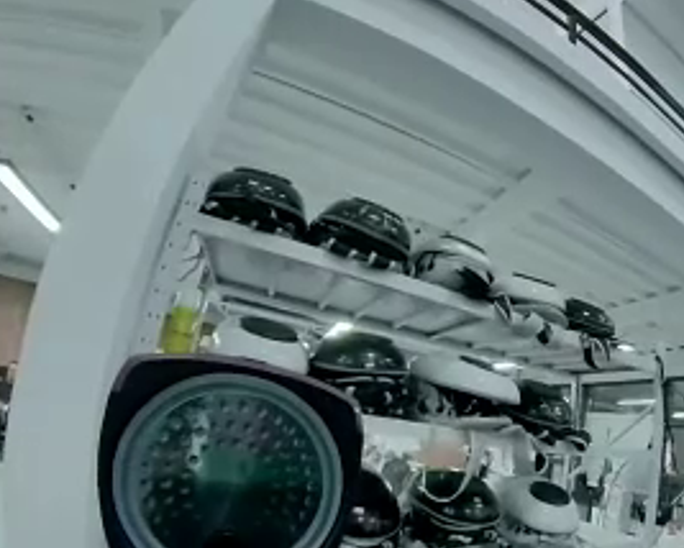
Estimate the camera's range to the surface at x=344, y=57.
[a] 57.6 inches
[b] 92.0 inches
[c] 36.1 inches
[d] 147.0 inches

[a] 57.6 inches

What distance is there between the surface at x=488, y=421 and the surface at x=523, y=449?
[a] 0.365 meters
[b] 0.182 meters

[b] 0.182 meters

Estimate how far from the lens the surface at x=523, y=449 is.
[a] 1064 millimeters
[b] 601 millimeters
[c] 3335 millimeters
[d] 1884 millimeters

[a] 1064 millimeters

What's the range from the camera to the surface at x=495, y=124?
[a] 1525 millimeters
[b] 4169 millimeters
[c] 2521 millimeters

[a] 1525 millimeters

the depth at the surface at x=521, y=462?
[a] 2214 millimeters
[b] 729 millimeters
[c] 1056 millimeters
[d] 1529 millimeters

[c] 1056 millimeters

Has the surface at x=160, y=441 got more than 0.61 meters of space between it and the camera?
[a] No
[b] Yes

[a] No

